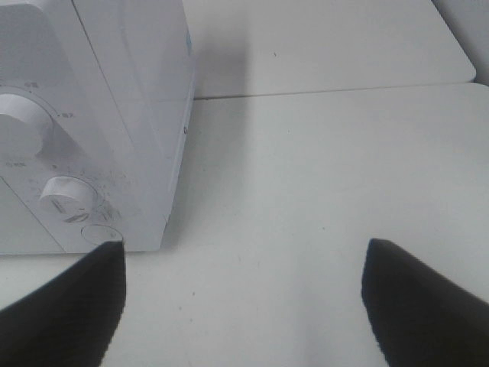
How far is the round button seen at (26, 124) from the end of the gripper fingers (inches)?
6.8in.
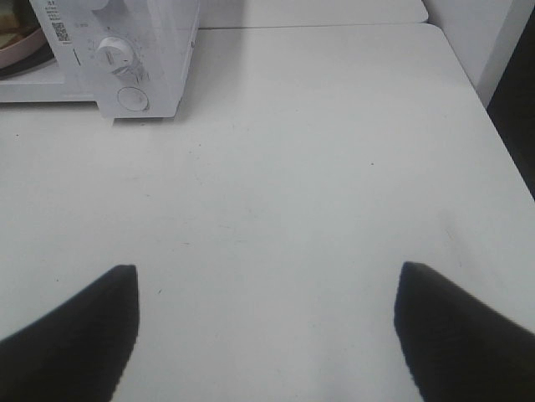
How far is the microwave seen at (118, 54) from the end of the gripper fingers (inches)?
15.5in.
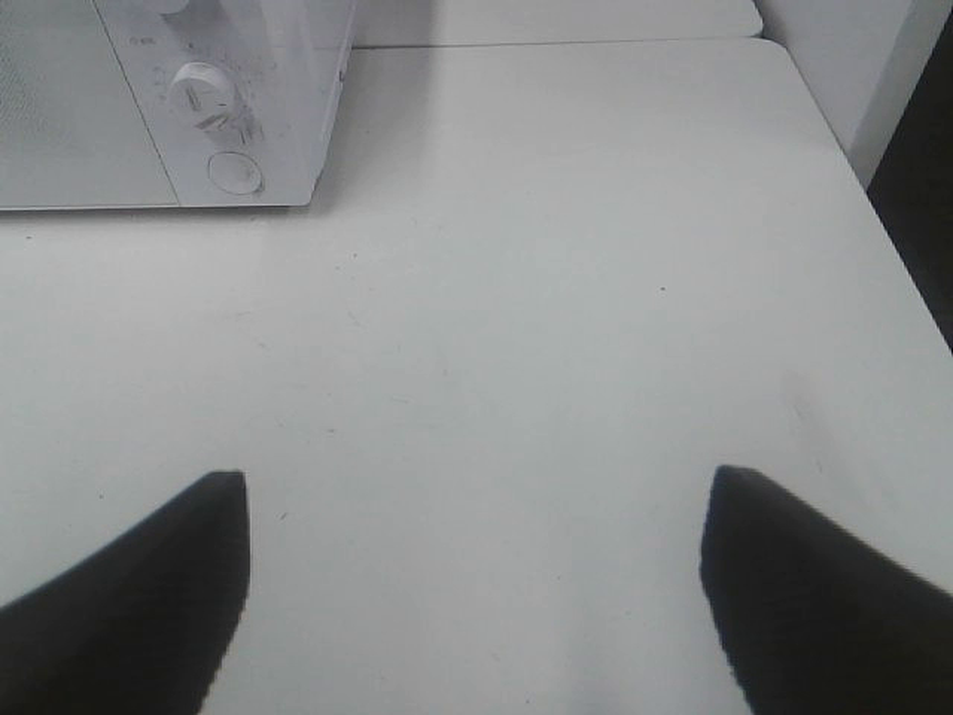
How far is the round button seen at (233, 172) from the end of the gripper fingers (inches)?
17.2in.
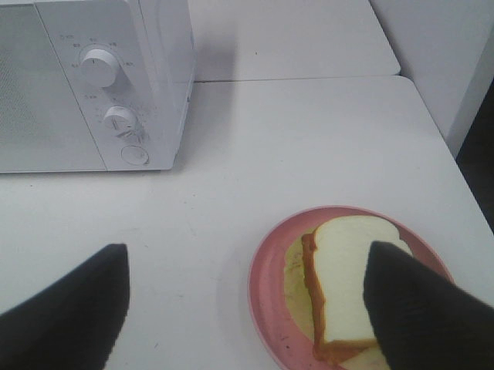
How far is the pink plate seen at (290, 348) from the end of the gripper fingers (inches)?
11.6in.
